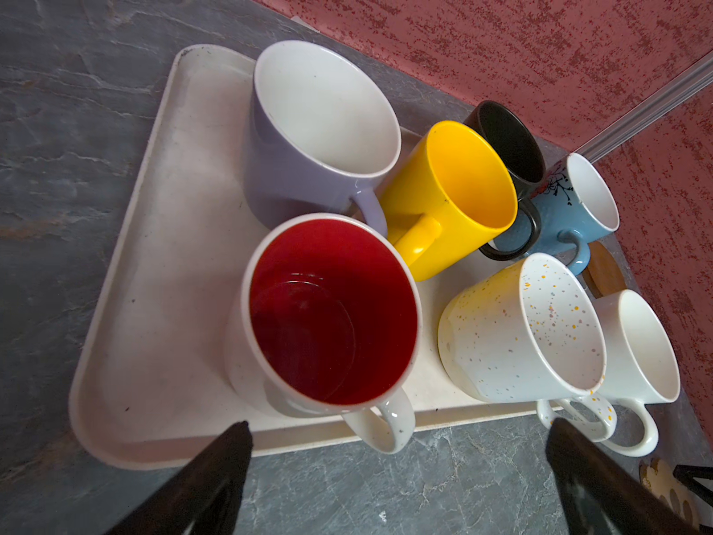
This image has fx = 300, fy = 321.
The distance separating the speckled cup @ 521,324 from the fingertips is 11 cm.
The side offset from the fingertips to the tray @ 160,324 works out to 13 cm to the left.
The distance separating the red-lined cup @ 331,310 from the fingertips is 12 cm.
Projected onto the approach axis, the distance from the fingertips to the tray @ 160,324 comes to 7 cm.
